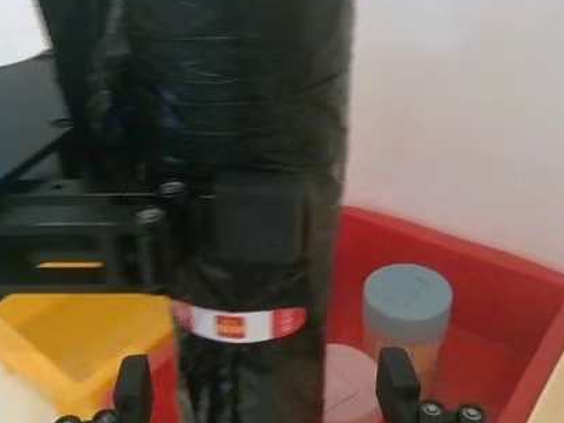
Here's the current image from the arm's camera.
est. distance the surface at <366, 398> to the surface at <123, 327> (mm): 236
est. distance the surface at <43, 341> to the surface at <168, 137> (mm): 353
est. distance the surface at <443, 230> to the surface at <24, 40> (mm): 536
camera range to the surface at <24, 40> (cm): 65
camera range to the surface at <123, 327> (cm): 42
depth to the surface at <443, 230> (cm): 42
